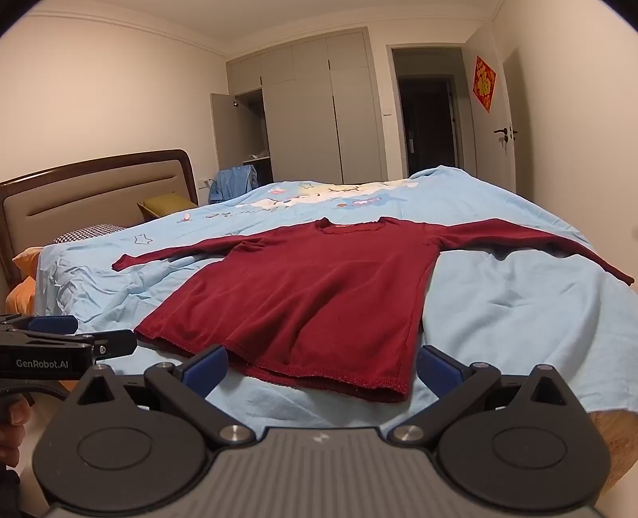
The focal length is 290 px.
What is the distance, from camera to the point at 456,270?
0.386m

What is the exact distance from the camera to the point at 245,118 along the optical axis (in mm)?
3421

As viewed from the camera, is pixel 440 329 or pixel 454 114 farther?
pixel 454 114

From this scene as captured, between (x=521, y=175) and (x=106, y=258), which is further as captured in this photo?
(x=521, y=175)

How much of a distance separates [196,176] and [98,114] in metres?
1.306

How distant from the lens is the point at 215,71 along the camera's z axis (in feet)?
9.196

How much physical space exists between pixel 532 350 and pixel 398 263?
24.6cm

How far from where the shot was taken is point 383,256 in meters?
0.473

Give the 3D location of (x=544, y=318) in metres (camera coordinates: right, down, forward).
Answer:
(0.230, 0.046, 0.241)

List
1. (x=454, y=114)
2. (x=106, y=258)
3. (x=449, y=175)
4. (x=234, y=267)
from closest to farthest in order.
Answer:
(x=234, y=267), (x=106, y=258), (x=449, y=175), (x=454, y=114)

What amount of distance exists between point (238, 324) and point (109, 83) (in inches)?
104.15

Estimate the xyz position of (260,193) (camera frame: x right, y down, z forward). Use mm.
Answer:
(-397, -523, 1819)

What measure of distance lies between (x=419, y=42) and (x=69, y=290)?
137.29 inches

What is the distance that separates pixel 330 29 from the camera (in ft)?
8.180

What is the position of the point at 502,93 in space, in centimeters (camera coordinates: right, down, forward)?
(142.7, -144.6, 169.6)

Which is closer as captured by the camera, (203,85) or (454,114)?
(203,85)

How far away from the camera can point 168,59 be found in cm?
210.0

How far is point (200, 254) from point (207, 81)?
10.567 ft

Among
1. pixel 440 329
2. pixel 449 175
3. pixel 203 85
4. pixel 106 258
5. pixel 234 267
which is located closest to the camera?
pixel 440 329

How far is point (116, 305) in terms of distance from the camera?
0.412 metres

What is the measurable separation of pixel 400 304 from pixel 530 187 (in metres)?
2.727

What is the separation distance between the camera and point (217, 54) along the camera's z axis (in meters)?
2.774

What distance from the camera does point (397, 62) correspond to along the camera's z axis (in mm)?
3193
